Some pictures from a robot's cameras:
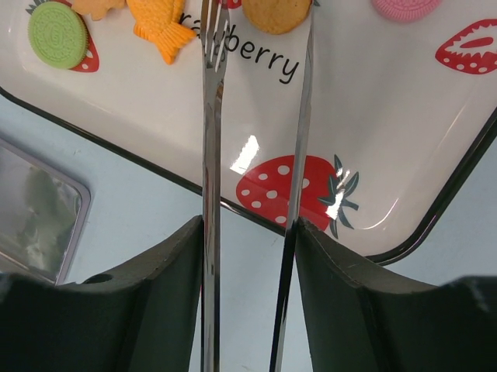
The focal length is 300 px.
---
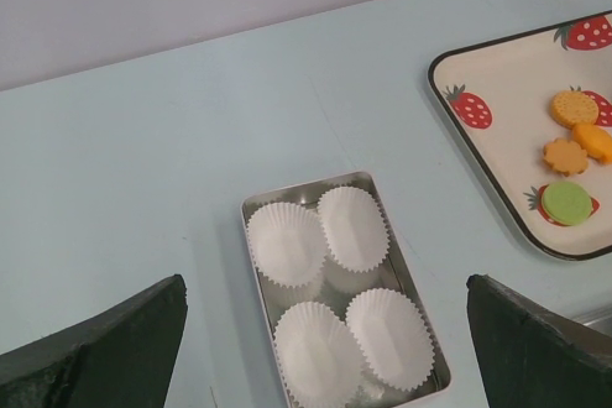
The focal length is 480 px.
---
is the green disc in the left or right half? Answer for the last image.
right
